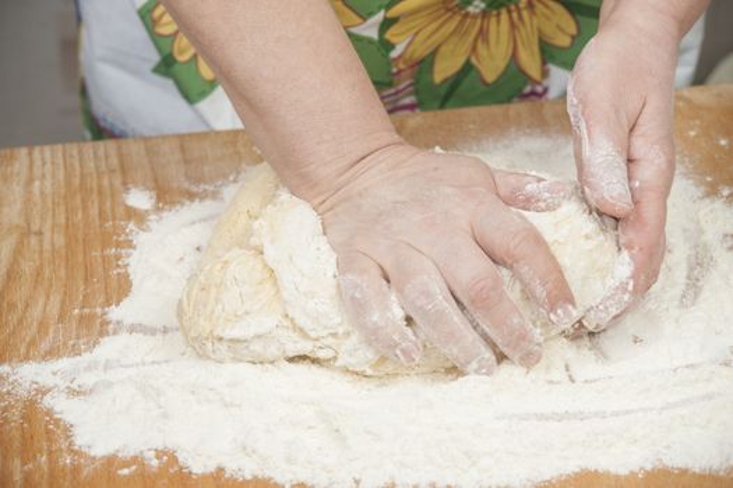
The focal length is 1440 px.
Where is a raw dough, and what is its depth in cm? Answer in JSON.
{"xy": [300, 285], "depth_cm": 89.3}
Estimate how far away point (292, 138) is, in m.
0.92
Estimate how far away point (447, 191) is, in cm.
90.5
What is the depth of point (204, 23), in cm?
90.2
